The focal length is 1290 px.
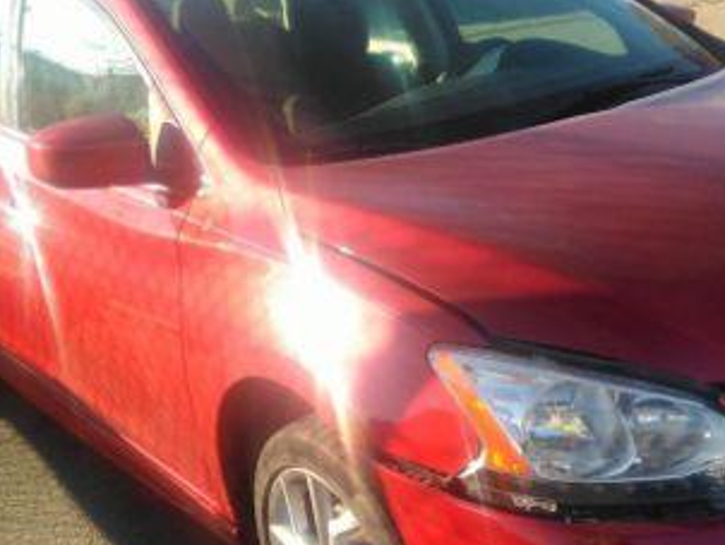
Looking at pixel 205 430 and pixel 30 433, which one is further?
pixel 30 433

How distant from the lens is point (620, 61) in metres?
3.55

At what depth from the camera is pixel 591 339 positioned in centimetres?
220

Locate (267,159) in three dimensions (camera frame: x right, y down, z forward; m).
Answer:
(-0.21, -0.25, 2.95)

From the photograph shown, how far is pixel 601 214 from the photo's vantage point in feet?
8.28

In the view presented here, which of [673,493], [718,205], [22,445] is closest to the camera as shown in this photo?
[673,493]

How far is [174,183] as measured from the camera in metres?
3.05

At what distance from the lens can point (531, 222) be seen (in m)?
2.52

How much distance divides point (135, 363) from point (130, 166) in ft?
1.95

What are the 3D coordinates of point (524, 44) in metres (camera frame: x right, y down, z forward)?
(0.45, -0.64, 3.61)

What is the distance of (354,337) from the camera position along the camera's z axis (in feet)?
8.08

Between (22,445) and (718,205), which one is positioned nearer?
(718,205)

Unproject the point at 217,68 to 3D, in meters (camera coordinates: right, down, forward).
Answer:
(-0.35, -0.50, 3.22)

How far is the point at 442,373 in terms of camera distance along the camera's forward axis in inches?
90.0

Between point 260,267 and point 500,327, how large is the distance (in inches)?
26.6

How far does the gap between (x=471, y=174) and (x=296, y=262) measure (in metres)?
0.44

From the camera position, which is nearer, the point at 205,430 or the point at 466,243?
the point at 466,243

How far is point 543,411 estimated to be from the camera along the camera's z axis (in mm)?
2192

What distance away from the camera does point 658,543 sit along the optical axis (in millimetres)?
2093

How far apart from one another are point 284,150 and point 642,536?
132 cm

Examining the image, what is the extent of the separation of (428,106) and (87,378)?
127cm

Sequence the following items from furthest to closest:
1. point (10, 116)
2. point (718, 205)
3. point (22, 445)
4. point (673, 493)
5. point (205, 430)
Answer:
point (22, 445), point (10, 116), point (205, 430), point (718, 205), point (673, 493)

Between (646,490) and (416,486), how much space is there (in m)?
0.43
